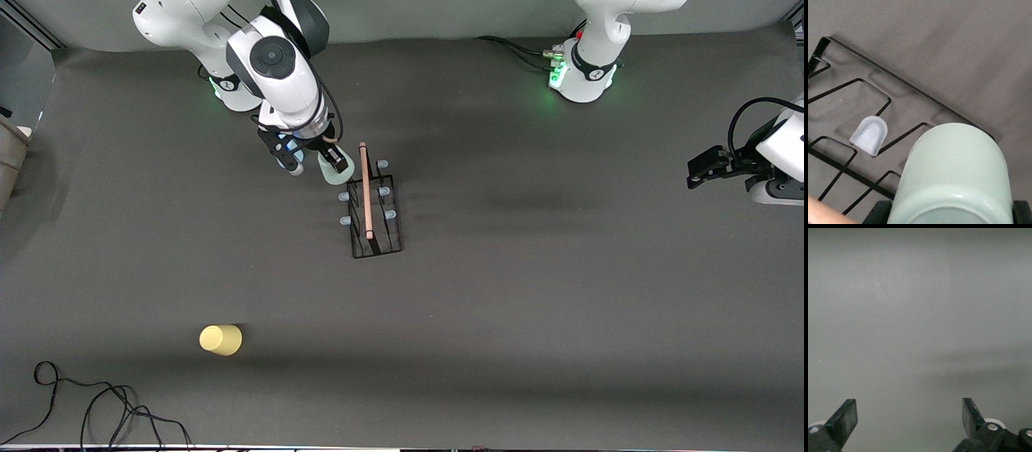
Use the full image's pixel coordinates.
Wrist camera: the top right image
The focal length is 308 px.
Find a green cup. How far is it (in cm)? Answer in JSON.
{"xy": [952, 216], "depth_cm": 12.4}
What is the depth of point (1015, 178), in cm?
38.1
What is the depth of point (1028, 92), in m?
0.360
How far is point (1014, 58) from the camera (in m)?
0.352
